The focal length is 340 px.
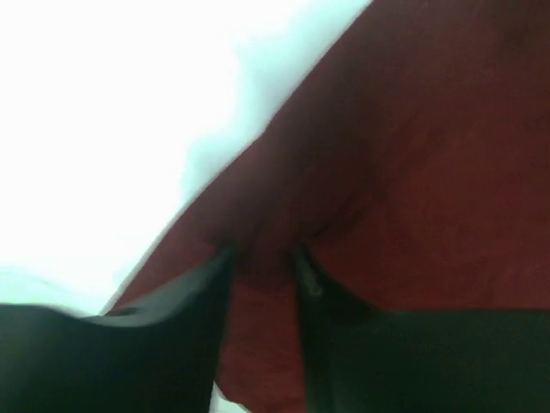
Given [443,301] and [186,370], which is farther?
[443,301]

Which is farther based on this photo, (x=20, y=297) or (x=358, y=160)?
(x=20, y=297)

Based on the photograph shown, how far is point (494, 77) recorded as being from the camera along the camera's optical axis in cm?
11.0

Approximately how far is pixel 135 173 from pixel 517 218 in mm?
156

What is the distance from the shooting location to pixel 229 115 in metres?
0.124

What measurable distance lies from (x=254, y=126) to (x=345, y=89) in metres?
0.035

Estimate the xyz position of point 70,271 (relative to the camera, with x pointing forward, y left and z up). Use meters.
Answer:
(0.167, 0.102, -0.031)

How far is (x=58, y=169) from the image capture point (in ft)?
0.459

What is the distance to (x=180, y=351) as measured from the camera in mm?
75

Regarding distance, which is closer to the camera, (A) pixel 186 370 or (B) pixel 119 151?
(A) pixel 186 370

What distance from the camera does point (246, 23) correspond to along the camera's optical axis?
11.0 cm

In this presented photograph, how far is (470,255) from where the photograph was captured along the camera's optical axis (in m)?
0.144

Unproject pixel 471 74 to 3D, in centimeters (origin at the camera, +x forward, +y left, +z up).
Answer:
(11.0, -6.5, 4.4)

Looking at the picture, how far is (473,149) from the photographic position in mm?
122

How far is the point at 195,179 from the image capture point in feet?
0.451

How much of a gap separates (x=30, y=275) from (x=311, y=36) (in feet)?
0.574

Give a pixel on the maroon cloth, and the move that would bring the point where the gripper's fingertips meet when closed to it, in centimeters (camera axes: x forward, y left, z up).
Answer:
(430,155), offset (-2.6, -6.3, 3.7)

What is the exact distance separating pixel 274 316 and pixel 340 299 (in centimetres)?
9.1
